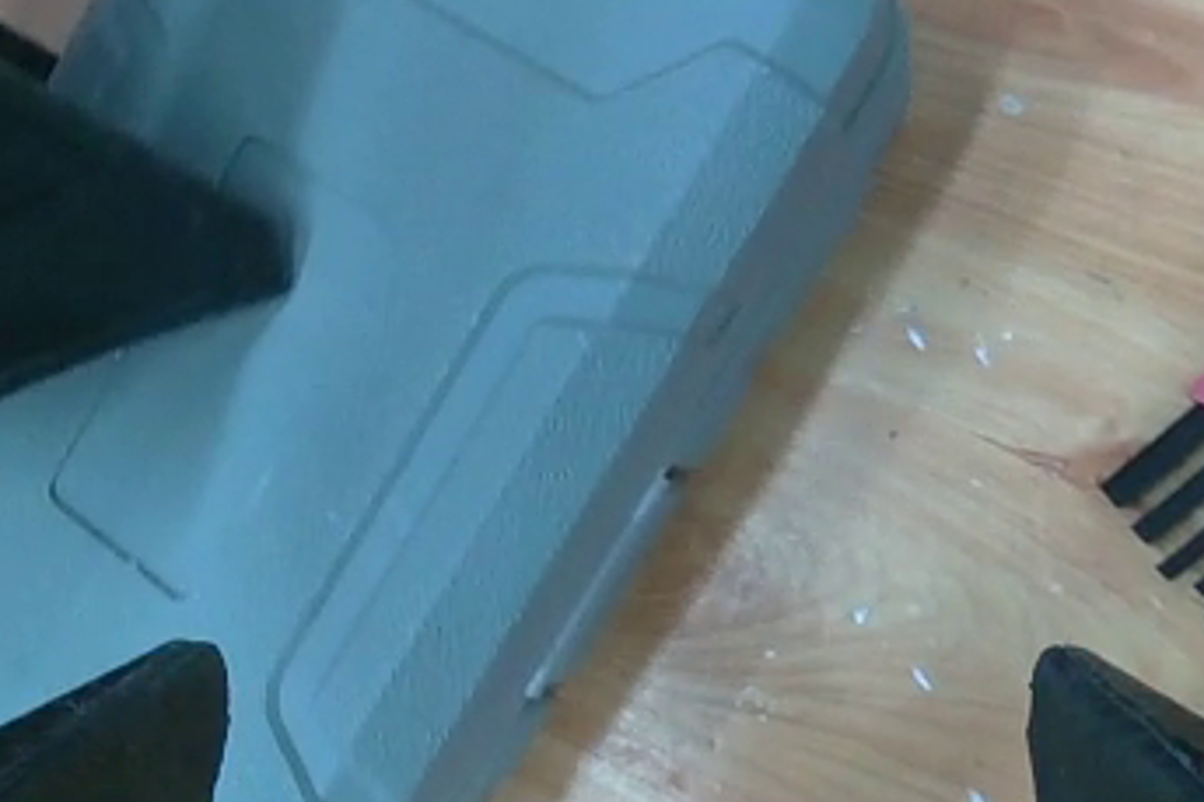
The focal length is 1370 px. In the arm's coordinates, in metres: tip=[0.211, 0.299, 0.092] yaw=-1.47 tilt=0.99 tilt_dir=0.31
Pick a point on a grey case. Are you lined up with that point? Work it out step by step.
Grey case: pixel (561, 92)
Going straight down, the gripper lands at: (784, 666)
Gap right in the picture ≈ -0.018 m
Gap up in the picture ≈ 0.080 m
Picture right, in the arm's axes = (cos(yaw), sin(yaw)) = (cos(-1.47), sin(-1.47)) = (0.101, -0.995)
Picture up, in the arm's axes = (-sin(yaw), cos(yaw)) = (0.995, 0.101)
Move = gap right · picture right + gap up · picture up = -0.018 · (0.101, -0.995) + 0.080 · (0.995, 0.101) = (0.078, 0.026) m
Target = tip + move = (0.211, 0.299) + (0.078, 0.026) = (0.289, 0.325) m
Distance to move = √(0.078² + 0.026²) = 0.082 m
Lined up (within 0.02 m)? 0.082 ≥ 0.02, so no
